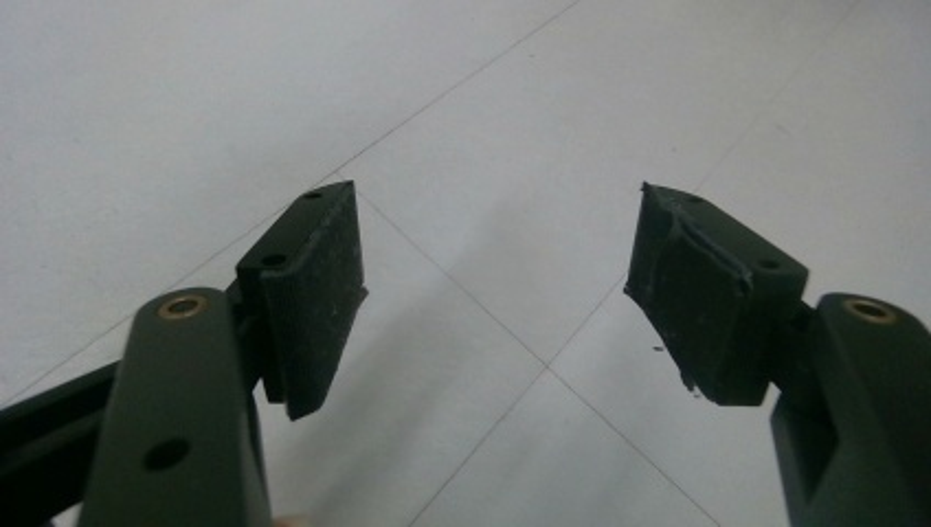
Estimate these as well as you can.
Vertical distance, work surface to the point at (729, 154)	0.00 meters.
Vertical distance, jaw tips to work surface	0.04 meters.
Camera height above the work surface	0.14 meters.
